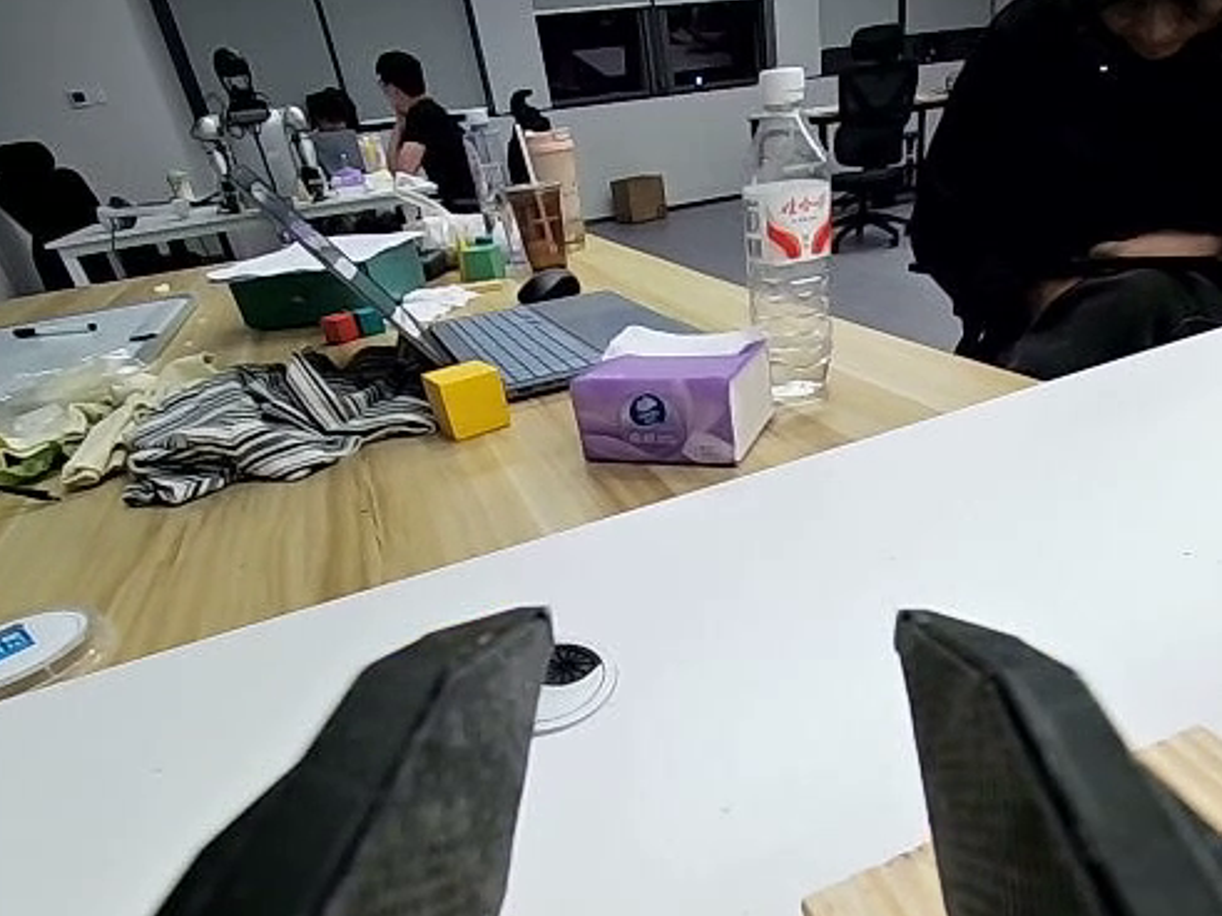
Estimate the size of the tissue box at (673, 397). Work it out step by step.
Real size ~ 13.7 cm
Endpoints: (570, 394), (769, 401)
Size in the image = sqrt((769 - 570)**2 + (401 - 394)**2) = 199 px
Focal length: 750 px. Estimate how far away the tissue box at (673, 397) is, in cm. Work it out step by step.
Depth = focal length * real size / size in the image = 750 * 13.7 / 199 = 51.6 cm
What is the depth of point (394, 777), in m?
0.061
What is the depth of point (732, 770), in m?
0.257
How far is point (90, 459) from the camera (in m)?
0.562
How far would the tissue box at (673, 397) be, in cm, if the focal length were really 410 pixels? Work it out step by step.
Depth = focal length * real size / size in the image = 410 * 13.7 / 199 = 28.2 cm
